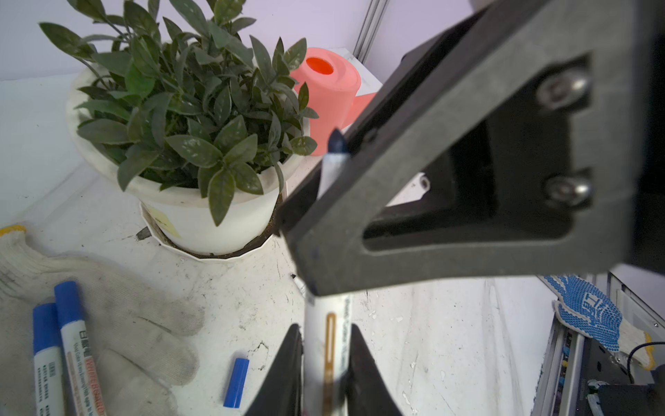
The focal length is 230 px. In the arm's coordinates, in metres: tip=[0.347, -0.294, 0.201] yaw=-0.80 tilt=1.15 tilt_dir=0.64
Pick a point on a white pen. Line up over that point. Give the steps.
White pen: pixel (326, 309)
Going straight down, the gripper lands at: (324, 340)
Offset right in the image ≈ -0.011 m
Offset up in the image ≈ 0.001 m
Image right, in the arm's axes = (cos(yaw), sin(yaw)) = (cos(-0.80), sin(-0.80)) = (0.697, -0.717)
Image up, in the arm's axes = (-sin(yaw), cos(yaw)) = (0.717, 0.697)
Move = offset right × image right + offset up × image up = -0.011 × (0.697, -0.717) + 0.001 × (0.717, 0.697) = (-0.007, 0.009) m
New position = tip + move = (0.347, -0.294) + (-0.007, 0.009) = (0.340, -0.285) m
Length of the move = √((-0.007)² + 0.009²) = 0.011 m
Lined up to begin with (within 0.02 m)? 0.011 < 0.02, so yes
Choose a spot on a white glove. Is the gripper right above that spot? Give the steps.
White glove: pixel (135, 319)
Going straight down, the gripper lands at: (324, 340)
Offset right in the image ≈ -0.131 m
Offset up in the image ≈ 0.038 m
Image right, in the arm's axes = (cos(yaw), sin(yaw)) = (cos(-0.80), sin(-0.80)) = (0.697, -0.717)
Image up, in the arm's axes = (-sin(yaw), cos(yaw)) = (0.717, 0.697)
Move = offset right × image right + offset up × image up = -0.131 × (0.697, -0.717) + 0.038 × (0.717, 0.697) = (-0.064, 0.120) m
New position = tip + move = (0.347, -0.294) + (-0.064, 0.120) = (0.283, -0.174) m
Length of the move = √((-0.064)² + 0.120²) = 0.136 m
Lined up (within 0.02 m)? 0.136 ≥ 0.02, so no
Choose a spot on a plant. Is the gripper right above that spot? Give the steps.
Plant: pixel (197, 119)
Going straight down, the gripper lands at: (324, 340)
Offset right in the image ≈ -0.082 m
Offset up in the image ≈ 0.113 m
Image right, in the arm's axes = (cos(yaw), sin(yaw)) = (cos(-0.80), sin(-0.80)) = (0.697, -0.717)
Image up, in the arm's axes = (-sin(yaw), cos(yaw)) = (0.717, 0.697)
Move = offset right × image right + offset up × image up = -0.082 × (0.697, -0.717) + 0.113 × (0.717, 0.697) = (0.024, 0.138) m
New position = tip + move = (0.347, -0.294) + (0.024, 0.138) = (0.371, -0.156) m
Length of the move = √(0.024² + 0.138²) = 0.140 m
Lined up (within 0.02 m)? 0.140 ≥ 0.02, so no
